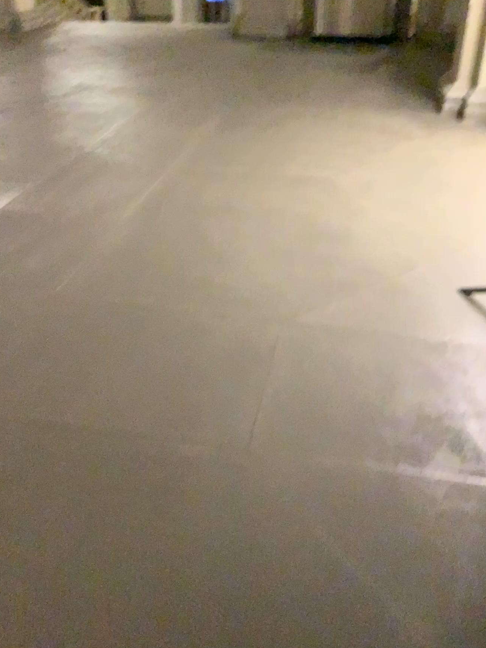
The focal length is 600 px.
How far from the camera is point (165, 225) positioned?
10.6ft

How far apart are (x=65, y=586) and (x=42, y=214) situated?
2412mm

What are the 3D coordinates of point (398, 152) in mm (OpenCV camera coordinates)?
(1146, -1266, 4370)

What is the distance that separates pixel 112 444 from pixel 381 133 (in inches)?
151

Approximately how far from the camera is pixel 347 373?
214cm

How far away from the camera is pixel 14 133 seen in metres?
4.84

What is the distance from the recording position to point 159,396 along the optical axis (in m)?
2.05

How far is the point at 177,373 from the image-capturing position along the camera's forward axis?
7.06 feet

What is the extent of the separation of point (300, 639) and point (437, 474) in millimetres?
653

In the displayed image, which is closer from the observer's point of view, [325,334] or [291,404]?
[291,404]

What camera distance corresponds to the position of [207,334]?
2.36 m

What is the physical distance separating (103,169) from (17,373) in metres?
2.23

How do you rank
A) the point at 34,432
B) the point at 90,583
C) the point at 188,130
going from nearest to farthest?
the point at 90,583, the point at 34,432, the point at 188,130

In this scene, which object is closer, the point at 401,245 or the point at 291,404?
the point at 291,404

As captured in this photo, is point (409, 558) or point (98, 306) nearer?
point (409, 558)

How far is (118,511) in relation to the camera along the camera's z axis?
1649mm

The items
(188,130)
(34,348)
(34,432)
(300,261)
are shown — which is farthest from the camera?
(188,130)

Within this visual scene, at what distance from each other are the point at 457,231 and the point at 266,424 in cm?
183

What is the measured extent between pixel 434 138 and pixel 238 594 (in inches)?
165

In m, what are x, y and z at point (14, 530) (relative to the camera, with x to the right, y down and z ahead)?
(-0.60, 0.55, 1.60)

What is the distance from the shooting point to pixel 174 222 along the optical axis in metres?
3.26

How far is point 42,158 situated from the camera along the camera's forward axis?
4.26m

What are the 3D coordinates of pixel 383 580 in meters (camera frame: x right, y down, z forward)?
(0.34, 0.62, 1.46)
